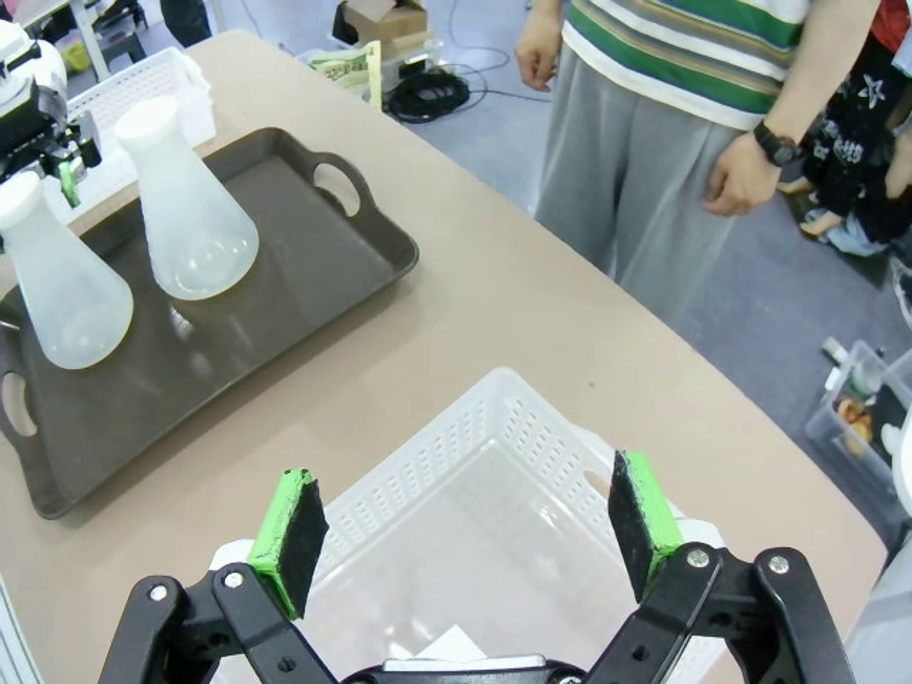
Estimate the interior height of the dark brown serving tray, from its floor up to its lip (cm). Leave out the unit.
2.3

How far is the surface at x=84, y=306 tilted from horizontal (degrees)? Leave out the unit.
85

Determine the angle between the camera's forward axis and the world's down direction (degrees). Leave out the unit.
33

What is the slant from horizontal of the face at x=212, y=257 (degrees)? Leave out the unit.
77

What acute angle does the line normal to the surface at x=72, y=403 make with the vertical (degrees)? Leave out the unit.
1

